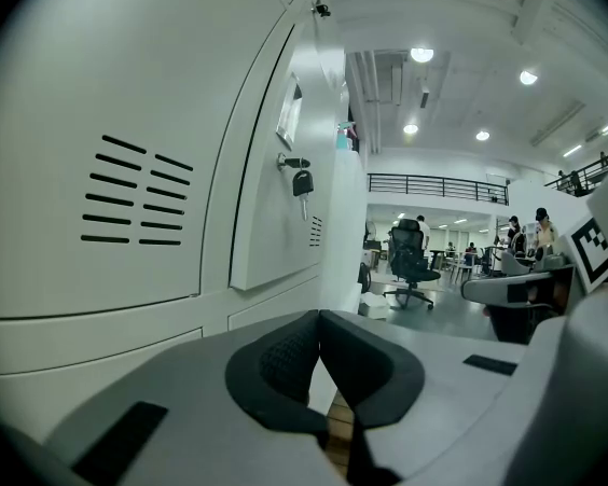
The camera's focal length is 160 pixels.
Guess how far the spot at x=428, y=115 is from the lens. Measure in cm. 340 cm
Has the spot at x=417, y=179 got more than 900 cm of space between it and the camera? No
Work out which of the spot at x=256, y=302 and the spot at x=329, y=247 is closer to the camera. The spot at x=256, y=302
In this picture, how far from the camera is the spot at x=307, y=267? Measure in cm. 34 cm
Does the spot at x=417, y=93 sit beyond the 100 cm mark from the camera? Yes
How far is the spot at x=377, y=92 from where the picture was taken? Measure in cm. 317 cm
